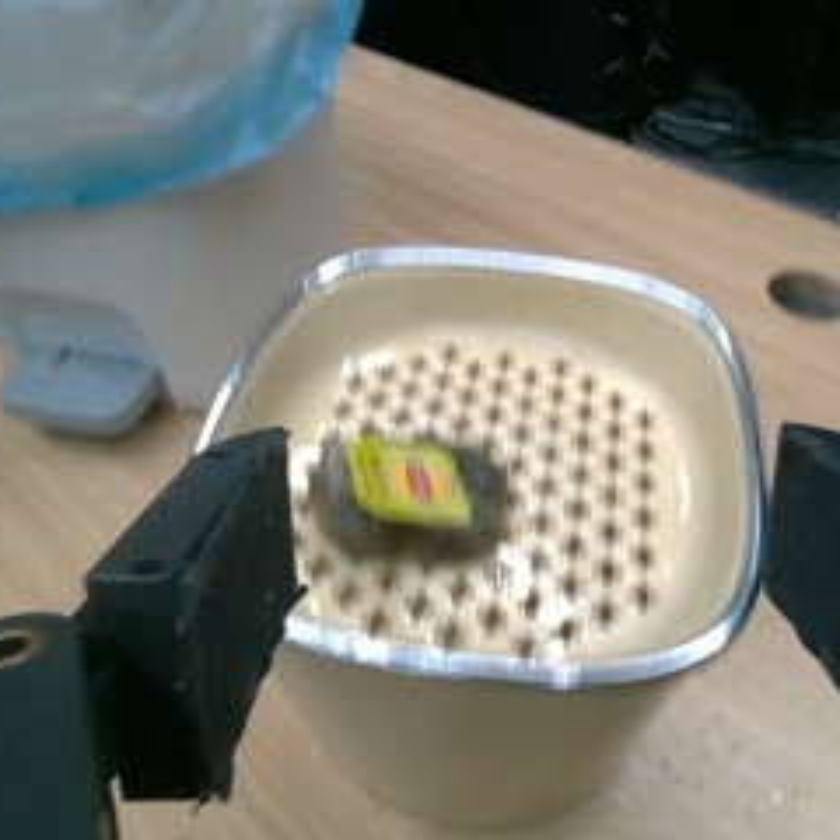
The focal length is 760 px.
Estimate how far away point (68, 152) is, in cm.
26.1
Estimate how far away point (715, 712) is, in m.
0.279
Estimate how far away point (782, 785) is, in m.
0.262
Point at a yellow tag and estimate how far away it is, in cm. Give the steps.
Pixel: (407, 477)
Edges: (356, 478), (464, 486)
Size in pixels = √((464 - 356)² + (486 - 478)²) = 108 px
Actual size ≈ 3.0 cm
Distance from the camera = focal length · actual size / size in pixels = 760 · 3.0 / 108 = 21.1 cm
